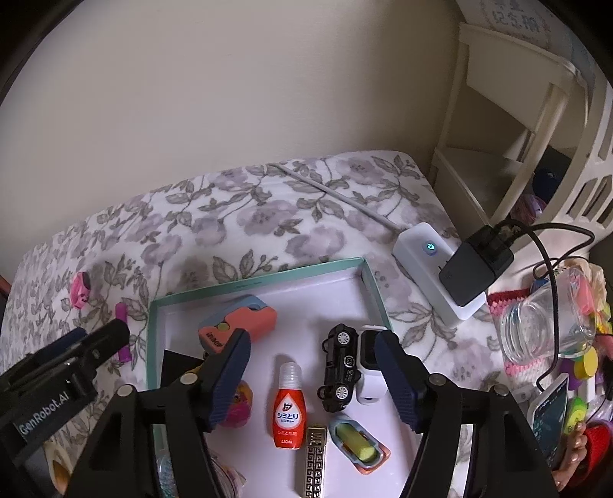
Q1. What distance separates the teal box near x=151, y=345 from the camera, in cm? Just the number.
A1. 19.2

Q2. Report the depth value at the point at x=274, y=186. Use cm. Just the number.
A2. 32.8

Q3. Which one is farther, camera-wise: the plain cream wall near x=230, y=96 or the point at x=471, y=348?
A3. plain cream wall near x=230, y=96

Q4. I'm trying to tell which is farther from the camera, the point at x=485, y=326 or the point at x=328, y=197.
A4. point at x=328, y=197

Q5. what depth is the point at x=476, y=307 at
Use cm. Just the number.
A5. 19.2

